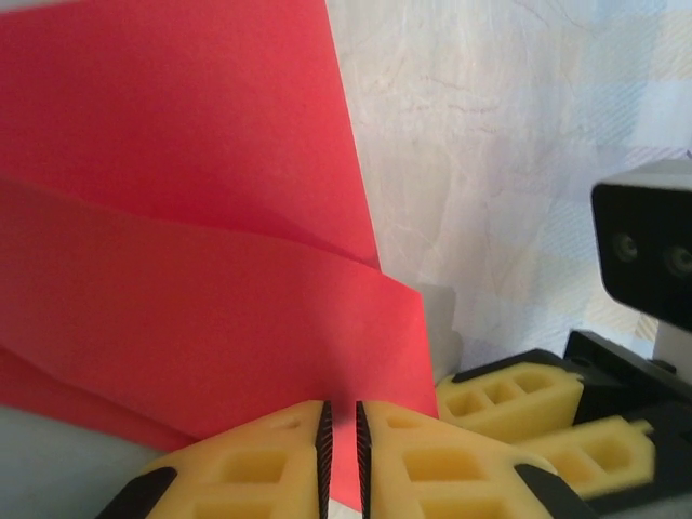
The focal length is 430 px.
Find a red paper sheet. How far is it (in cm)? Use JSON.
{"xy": [205, 330], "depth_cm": 7.0}
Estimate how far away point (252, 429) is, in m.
0.074
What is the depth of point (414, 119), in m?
0.100
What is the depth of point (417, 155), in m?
0.105
